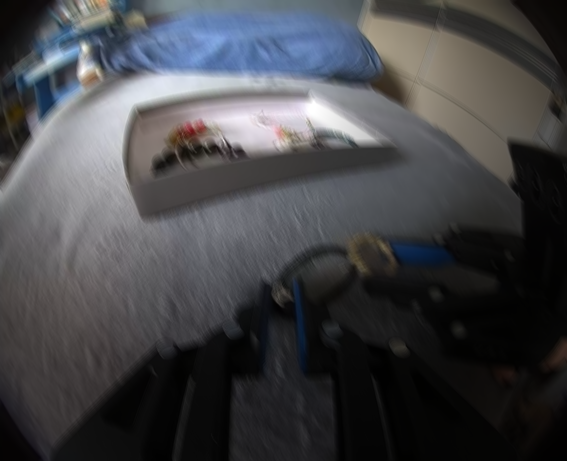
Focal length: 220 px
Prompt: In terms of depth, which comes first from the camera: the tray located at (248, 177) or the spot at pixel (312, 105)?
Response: The nearer one is the tray located at (248, 177).

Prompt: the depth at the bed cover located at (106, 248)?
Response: That's 11.7 cm.

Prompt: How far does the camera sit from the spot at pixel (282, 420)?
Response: It's 7.7 cm away.

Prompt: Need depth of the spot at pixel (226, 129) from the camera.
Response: Close to 25.0 cm.

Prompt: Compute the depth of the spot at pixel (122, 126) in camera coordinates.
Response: Close to 23.9 cm.

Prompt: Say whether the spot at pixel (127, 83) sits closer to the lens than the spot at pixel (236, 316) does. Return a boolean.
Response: False

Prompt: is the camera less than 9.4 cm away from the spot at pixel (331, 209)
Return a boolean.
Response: False

